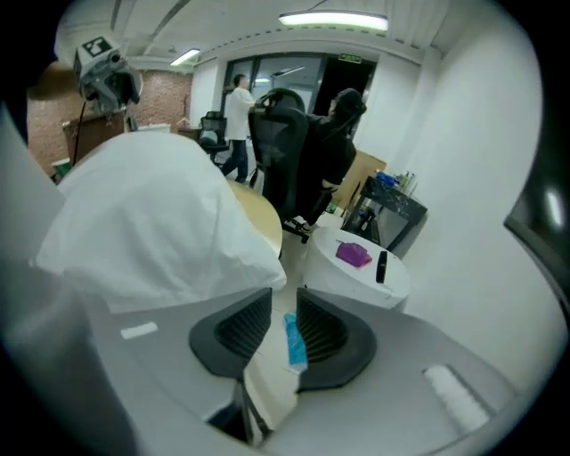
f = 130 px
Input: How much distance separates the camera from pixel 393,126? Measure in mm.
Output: Around 1331 mm
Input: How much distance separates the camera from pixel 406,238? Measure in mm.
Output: Around 836 mm
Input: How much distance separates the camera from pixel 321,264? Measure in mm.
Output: Around 726 mm
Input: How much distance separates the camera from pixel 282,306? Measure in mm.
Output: Around 850 mm
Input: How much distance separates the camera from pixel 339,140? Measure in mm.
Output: Around 658 mm
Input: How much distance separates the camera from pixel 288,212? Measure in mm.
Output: Around 847 mm
